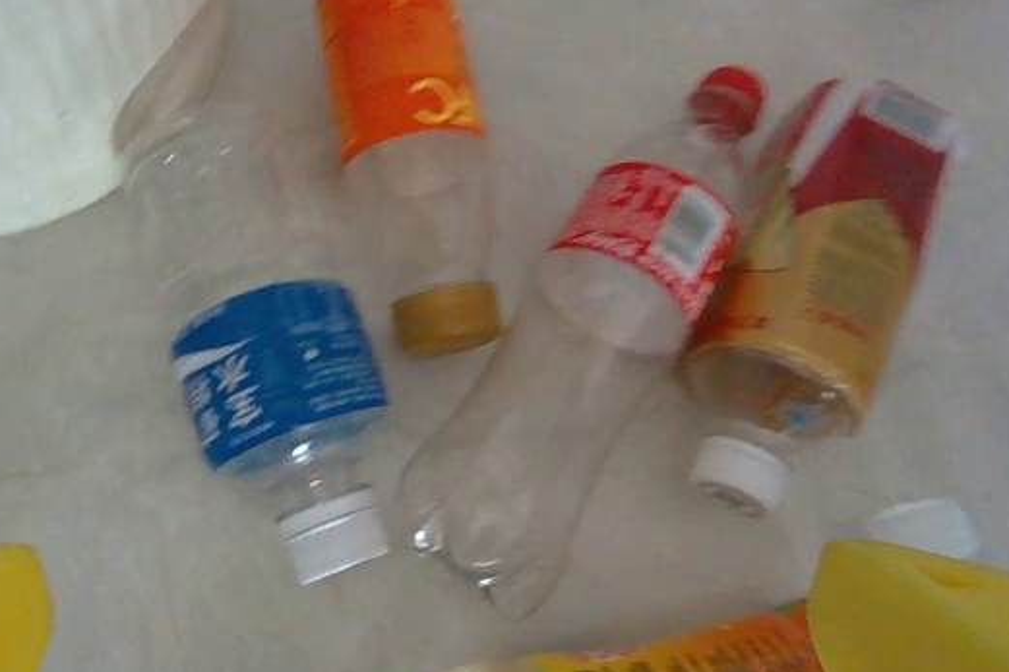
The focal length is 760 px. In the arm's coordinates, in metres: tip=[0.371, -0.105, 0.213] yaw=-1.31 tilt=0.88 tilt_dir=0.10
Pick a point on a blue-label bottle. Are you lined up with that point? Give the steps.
Blue-label bottle: pixel (279, 382)
Spot straight below the gripper: (321, 612)
Offset right in the image ≈ -0.020 m
Offset up in the image ≈ 0.062 m
Image right, in the arm's axes = (cos(yaw), sin(yaw)) = (cos(-1.31), sin(-1.31)) = (0.258, -0.966)
Image up, in the arm's axes = (-sin(yaw), cos(yaw)) = (0.966, 0.258)
Move = offset right × image right + offset up × image up = -0.020 × (0.258, -0.966) + 0.062 × (0.966, 0.258) = (0.055, 0.035) m
Target = tip + move = (0.371, -0.105) + (0.055, 0.035) = (0.426, -0.070) m
Length of the move = √(0.055² + 0.035²) = 0.065 m
Lined up (within 0.02 m)? 0.065 ≥ 0.02, so no
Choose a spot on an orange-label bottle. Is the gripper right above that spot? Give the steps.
Orange-label bottle: pixel (405, 82)
Spot straight below the gripper: (321, 612)
Offset right in the image ≈ 0.017 m
Offset up in the image ≈ 0.178 m
Image right, in the arm's axes = (cos(yaw), sin(yaw)) = (cos(-1.31), sin(-1.31)) = (0.258, -0.966)
Image up, in the arm's axes = (-sin(yaw), cos(yaw)) = (0.966, 0.258)
Move = offset right × image right + offset up × image up = 0.017 × (0.258, -0.966) + 0.178 × (0.966, 0.258) = (0.176, 0.030) m
Target = tip + move = (0.371, -0.105) + (0.176, 0.030) = (0.547, -0.075) m
Length of the move = √(0.176² + 0.030²) = 0.179 m
Lined up (within 0.02 m)? 0.179 ≥ 0.02, so no
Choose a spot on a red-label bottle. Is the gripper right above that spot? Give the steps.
Red-label bottle: pixel (638, 246)
Spot straight below the gripper: (321, 612)
Offset right in the image ≈ 0.098 m
Offset up in the image ≈ 0.117 m
Image right, in the arm's axes = (cos(yaw), sin(yaw)) = (cos(-1.31), sin(-1.31)) = (0.258, -0.966)
Image up, in the arm's axes = (-sin(yaw), cos(yaw)) = (0.966, 0.258)
Move = offset right × image right + offset up × image up = 0.098 × (0.258, -0.966) + 0.117 × (0.966, 0.258) = (0.138, -0.064) m
Target = tip + move = (0.371, -0.105) + (0.138, -0.064) = (0.509, -0.169) m
Length of the move = √(0.138² + (-0.064)²) = 0.152 m
Lined up (within 0.02 m)? 0.152 ≥ 0.02, so no
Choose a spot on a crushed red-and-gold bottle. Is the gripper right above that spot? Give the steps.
Crushed red-and-gold bottle: pixel (822, 275)
Spot straight below the gripper: (321, 612)
Offset right in the image ≈ 0.168 m
Offset up in the image ≈ 0.109 m
Image right, in the arm's axes = (cos(yaw), sin(yaw)) = (cos(-1.31), sin(-1.31)) = (0.258, -0.966)
Image up, in the arm's axes = (-sin(yaw), cos(yaw)) = (0.966, 0.258)
Move = offset right × image right + offset up × image up = 0.168 × (0.258, -0.966) + 0.109 × (0.966, 0.258) = (0.149, -0.134) m
Target = tip + move = (0.371, -0.105) + (0.149, -0.134) = (0.520, -0.239) m
Length of the move = √(0.149² + (-0.134)²) = 0.200 m
Lined up (within 0.02 m)? 0.200 ≥ 0.02, so no
